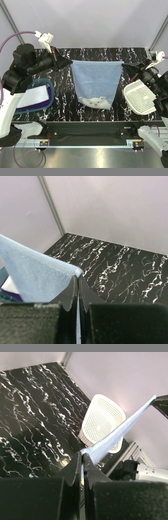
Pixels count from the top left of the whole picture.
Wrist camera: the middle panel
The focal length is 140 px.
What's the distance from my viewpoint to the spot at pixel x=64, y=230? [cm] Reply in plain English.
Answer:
In camera coordinates, the spot at pixel x=64, y=230 has a depth of 111.4 cm.
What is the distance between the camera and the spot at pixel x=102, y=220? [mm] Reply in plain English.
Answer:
The distance from the camera to the spot at pixel x=102, y=220 is 814 mm.
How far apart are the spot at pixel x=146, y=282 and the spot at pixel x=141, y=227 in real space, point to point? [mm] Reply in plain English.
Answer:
Straight-line distance, the spot at pixel x=146, y=282 to the spot at pixel x=141, y=227: 273 mm.
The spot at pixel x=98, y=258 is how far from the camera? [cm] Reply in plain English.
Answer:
In this image, the depth of the spot at pixel x=98, y=258 is roughly 81.5 cm.
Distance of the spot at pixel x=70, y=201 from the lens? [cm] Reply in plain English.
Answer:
The spot at pixel x=70, y=201 sits 85.8 cm from the camera.
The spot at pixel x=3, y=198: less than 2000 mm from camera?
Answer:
yes
